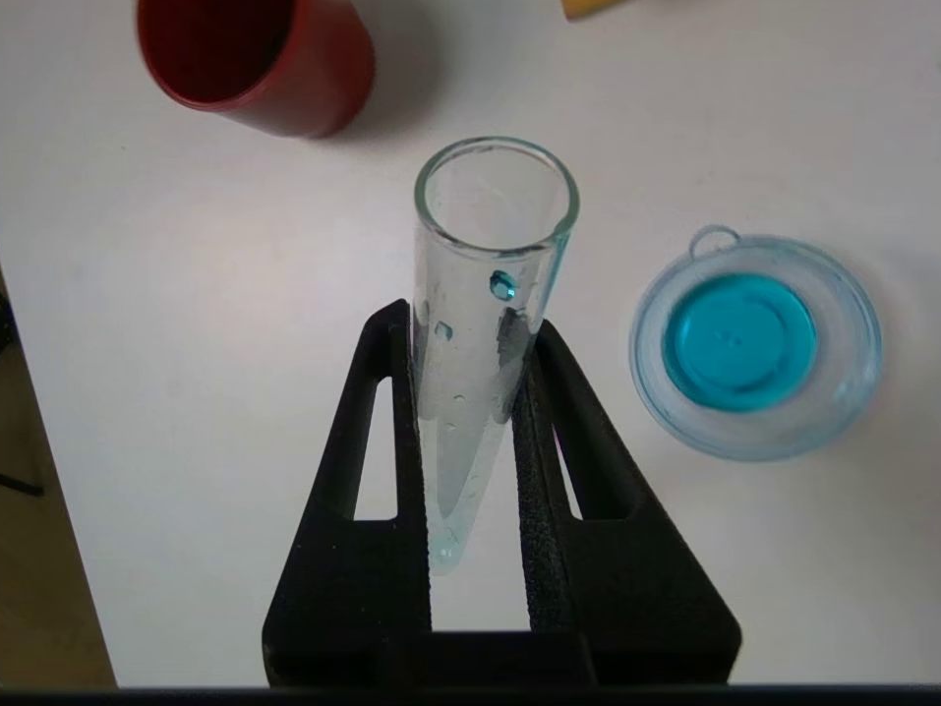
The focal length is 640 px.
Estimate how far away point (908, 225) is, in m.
0.261
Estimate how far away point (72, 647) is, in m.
1.529
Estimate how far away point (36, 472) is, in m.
1.508
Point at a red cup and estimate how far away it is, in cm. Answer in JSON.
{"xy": [221, 43], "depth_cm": 30.8}
